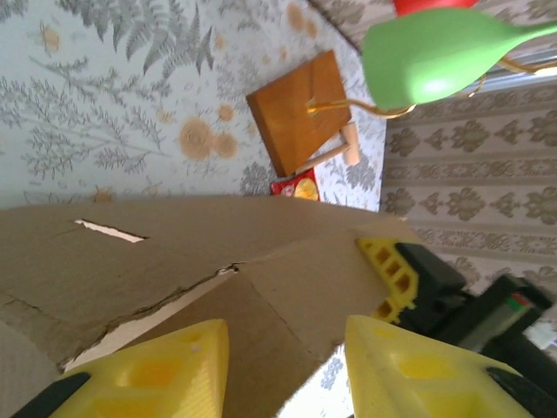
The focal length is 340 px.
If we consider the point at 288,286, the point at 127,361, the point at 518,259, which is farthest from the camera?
the point at 518,259

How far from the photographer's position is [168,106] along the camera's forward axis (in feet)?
1.15

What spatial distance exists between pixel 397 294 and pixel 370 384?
0.13 m

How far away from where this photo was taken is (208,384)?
0.241ft

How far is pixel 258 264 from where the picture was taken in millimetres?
155

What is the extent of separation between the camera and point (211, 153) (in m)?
0.39

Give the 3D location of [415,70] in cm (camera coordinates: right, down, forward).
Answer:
(11.3, -11.7, 28.3)

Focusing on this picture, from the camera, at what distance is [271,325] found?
0.12 meters

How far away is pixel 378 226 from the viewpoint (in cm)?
27.0

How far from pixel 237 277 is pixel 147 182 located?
0.762 feet

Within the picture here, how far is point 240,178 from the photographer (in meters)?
0.43

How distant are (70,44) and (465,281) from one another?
1.142 ft

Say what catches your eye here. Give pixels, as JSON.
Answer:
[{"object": "box", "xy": [174, 252]}]

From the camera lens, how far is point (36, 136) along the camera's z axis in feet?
0.87

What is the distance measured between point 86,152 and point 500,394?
0.32 m

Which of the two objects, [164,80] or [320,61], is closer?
[164,80]

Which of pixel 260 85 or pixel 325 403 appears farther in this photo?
pixel 325 403

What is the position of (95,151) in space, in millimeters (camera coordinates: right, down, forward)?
(-165, -51, 298)
